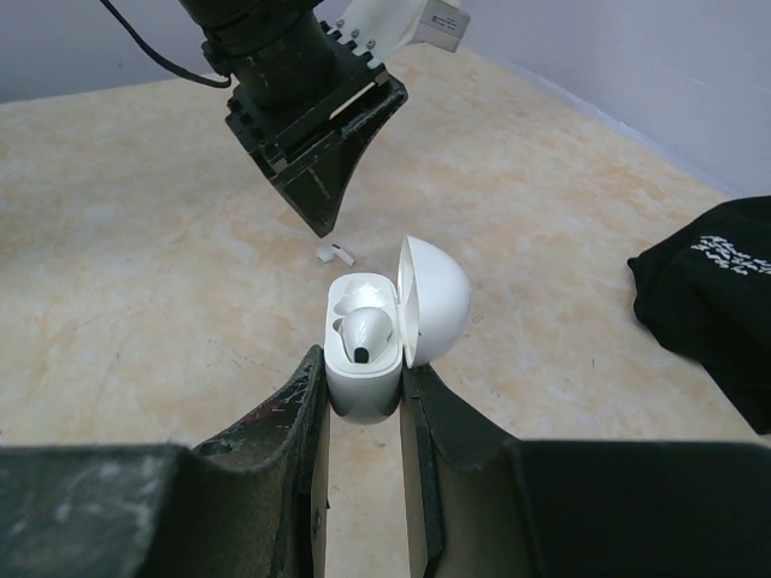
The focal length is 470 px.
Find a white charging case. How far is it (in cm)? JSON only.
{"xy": [427, 306], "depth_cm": 11.7}
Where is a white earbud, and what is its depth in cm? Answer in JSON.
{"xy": [365, 330], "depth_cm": 12.0}
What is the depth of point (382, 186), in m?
0.480
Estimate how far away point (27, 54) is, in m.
0.558
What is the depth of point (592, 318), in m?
0.383
